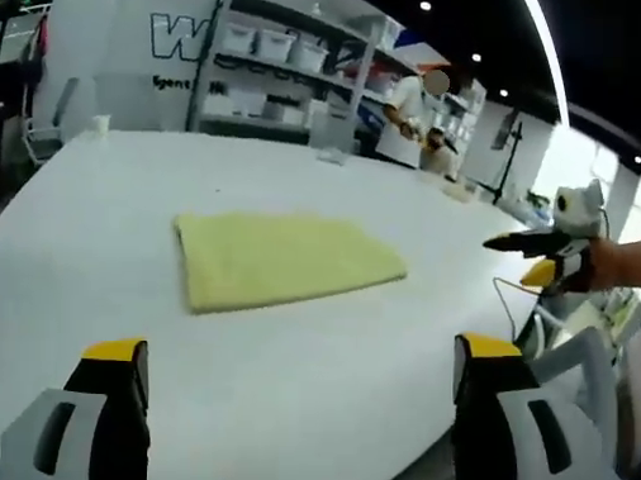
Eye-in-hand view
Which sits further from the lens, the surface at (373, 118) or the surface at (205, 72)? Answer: The surface at (373, 118) sits farther back.
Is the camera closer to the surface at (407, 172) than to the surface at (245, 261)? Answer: no
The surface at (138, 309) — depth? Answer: The surface at (138, 309) sits about 24 centimeters away.
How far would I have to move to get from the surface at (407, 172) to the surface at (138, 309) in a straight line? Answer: I get 157 centimeters.
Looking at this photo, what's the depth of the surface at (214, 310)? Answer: About 28 centimeters from the camera.
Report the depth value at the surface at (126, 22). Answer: About 130 centimeters.
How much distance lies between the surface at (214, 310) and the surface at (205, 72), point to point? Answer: approx 209 centimeters
